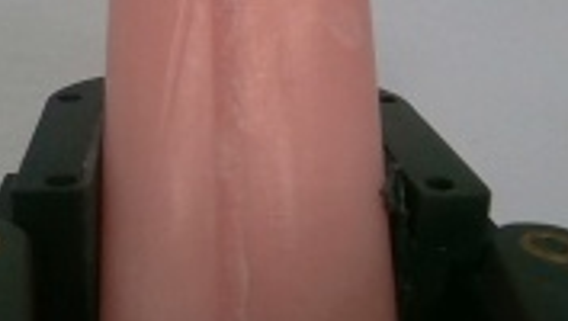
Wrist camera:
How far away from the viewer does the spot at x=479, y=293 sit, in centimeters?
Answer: 8.2 centimeters, roughly.
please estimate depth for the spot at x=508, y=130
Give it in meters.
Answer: About 0.148 meters from the camera.
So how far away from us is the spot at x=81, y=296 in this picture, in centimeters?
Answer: I'd estimate 7.9 centimeters.
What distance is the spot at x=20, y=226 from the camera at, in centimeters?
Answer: 7.7 centimeters.
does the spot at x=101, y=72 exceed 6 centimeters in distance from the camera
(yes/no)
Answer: yes
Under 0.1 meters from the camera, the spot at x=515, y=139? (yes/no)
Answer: no
